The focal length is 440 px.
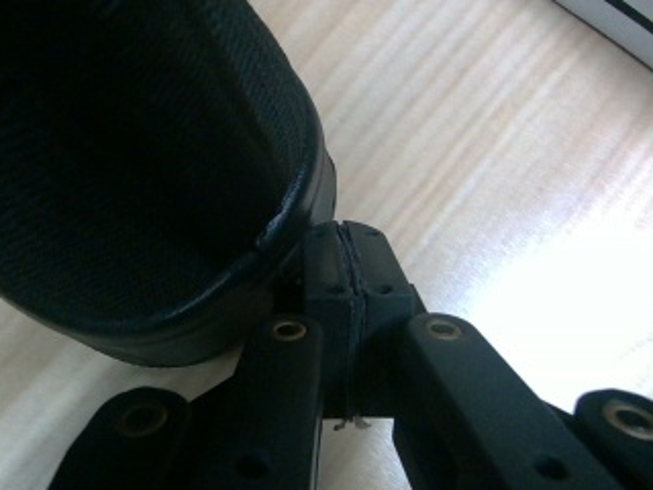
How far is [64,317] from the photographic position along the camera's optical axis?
0.087 m

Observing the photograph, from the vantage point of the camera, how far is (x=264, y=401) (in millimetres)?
57

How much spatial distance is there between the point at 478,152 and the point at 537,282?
4.1cm

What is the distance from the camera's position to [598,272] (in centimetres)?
12.6

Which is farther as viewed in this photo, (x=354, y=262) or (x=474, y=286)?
(x=474, y=286)

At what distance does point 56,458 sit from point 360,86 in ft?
0.442

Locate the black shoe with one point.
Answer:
[88, 162]

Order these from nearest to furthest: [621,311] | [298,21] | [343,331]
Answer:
1. [343,331]
2. [621,311]
3. [298,21]

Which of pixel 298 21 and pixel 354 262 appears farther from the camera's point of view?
pixel 298 21

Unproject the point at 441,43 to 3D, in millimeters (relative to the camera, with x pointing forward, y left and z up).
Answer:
(145, -37, 65)

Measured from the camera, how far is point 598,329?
12.1 centimetres

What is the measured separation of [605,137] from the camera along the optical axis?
13.8 cm

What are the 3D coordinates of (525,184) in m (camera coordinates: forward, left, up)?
(0.132, -0.058, 0.017)

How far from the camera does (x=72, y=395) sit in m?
0.112

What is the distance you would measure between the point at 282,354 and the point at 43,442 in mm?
85

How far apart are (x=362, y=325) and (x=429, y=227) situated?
0.057 metres

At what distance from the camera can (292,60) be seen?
14.2cm

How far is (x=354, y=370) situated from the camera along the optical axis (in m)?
0.081
